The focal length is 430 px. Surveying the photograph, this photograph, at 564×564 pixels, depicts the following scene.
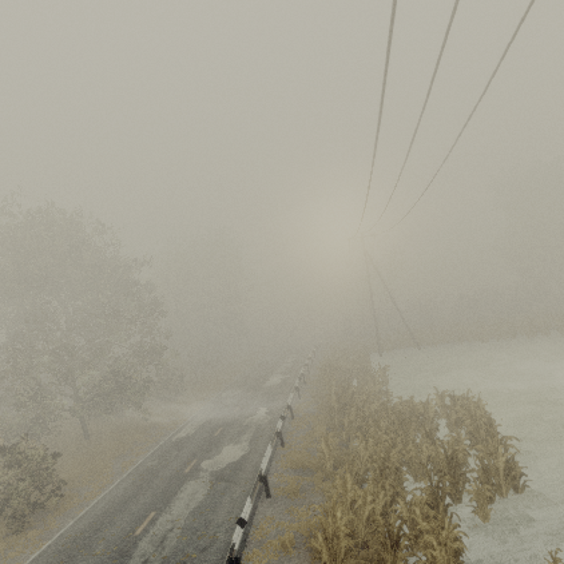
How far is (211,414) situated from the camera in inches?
1153

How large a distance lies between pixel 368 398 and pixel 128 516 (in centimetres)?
1282

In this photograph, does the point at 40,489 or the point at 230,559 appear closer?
the point at 230,559

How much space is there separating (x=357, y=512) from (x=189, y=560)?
4916 millimetres

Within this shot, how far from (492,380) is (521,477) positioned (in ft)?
47.1

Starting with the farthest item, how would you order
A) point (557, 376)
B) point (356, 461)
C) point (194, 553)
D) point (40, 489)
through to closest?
point (557, 376)
point (40, 489)
point (356, 461)
point (194, 553)

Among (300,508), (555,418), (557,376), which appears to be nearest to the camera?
(300,508)

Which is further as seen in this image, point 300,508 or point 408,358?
point 408,358

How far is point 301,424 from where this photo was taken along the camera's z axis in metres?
23.5

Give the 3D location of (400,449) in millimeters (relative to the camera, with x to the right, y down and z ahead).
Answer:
(4432, 6422, 16299)

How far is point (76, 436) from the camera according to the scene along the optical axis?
1186 inches

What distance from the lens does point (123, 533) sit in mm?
13769

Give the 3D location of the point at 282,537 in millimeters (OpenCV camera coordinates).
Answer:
(-19, 7197, 11715)

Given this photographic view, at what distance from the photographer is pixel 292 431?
900 inches

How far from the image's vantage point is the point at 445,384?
29007mm

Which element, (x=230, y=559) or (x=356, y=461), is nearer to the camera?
(x=230, y=559)

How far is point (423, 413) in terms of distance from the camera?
796 inches

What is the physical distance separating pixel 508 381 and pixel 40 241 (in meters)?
29.9

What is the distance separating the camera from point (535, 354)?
105ft

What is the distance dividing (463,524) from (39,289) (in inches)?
992

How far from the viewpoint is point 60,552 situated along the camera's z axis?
43.8ft

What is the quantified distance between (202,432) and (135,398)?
549 centimetres
